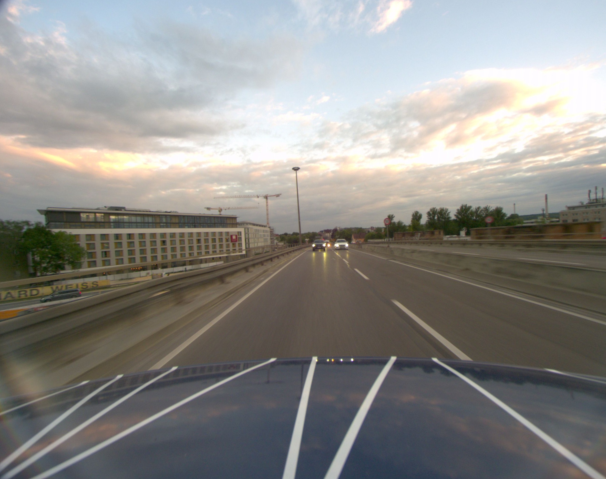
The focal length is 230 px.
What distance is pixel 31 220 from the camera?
199 feet

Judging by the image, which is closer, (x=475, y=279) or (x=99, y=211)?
(x=475, y=279)

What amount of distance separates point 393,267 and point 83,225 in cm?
10254

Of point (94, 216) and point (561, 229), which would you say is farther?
point (94, 216)

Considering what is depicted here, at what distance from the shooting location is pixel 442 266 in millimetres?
10557

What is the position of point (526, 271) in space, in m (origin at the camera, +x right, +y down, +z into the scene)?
(6.35, 0.91, 6.23)

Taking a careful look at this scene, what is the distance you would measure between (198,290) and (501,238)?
26.6 metres

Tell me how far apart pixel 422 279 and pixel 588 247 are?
12.0 metres

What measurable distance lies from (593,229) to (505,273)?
2169 cm

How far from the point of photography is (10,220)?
5883 centimetres

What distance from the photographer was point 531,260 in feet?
37.5

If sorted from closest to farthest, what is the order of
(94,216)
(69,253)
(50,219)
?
(69,253), (50,219), (94,216)

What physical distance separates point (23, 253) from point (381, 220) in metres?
91.2

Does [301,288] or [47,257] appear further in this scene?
[47,257]

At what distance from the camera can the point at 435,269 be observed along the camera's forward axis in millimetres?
10474

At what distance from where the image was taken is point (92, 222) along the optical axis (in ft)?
270

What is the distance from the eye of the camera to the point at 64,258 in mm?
76026

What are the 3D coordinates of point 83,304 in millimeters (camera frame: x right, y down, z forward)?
(-38708, 11575, 43859)

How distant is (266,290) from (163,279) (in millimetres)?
71071

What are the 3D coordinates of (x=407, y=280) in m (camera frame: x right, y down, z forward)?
(3.99, 1.53, 8.61)

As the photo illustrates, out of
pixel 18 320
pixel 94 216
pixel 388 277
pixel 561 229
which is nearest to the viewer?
pixel 388 277

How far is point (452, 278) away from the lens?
851 cm

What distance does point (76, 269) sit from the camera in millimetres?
77759
